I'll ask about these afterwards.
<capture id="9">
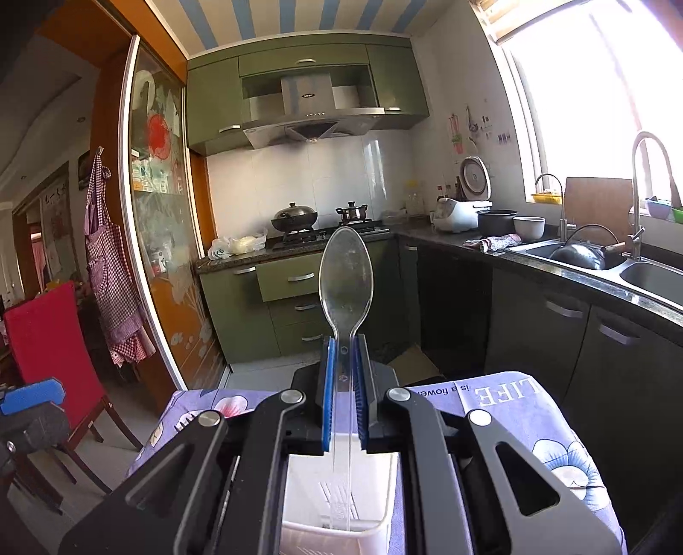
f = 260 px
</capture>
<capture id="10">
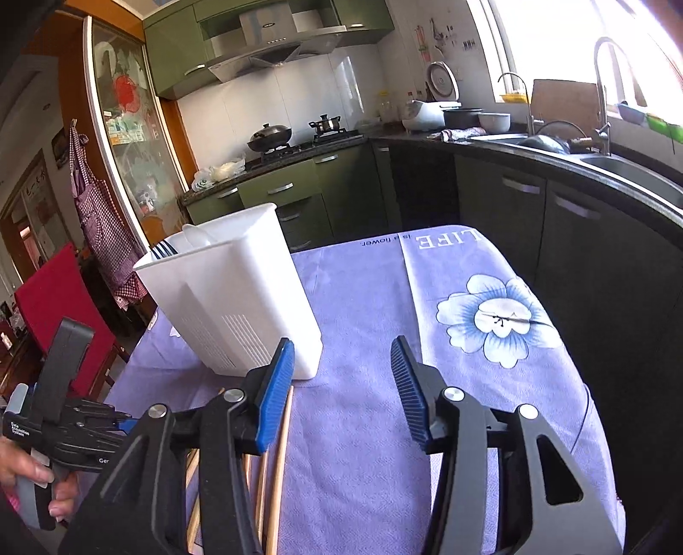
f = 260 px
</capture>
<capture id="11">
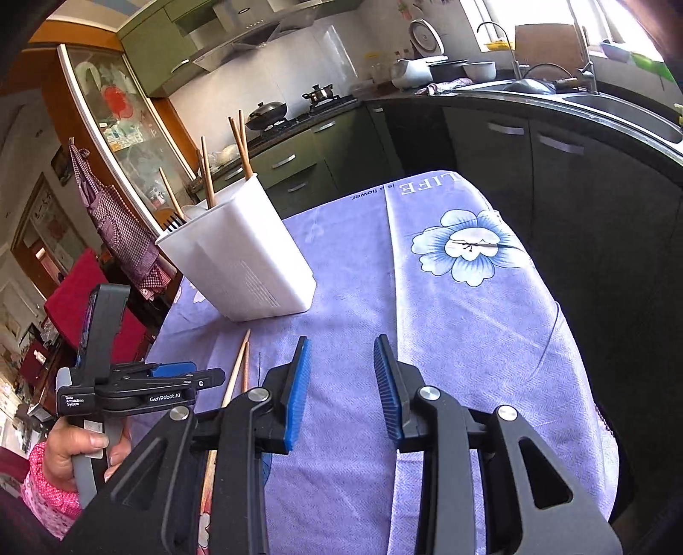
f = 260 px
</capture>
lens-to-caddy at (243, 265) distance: 0.26 metres
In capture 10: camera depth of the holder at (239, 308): 0.19 metres
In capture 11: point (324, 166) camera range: 1.64 metres
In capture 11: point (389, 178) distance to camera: 1.79 metres
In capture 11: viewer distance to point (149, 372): 0.23 metres
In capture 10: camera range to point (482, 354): 0.22 metres
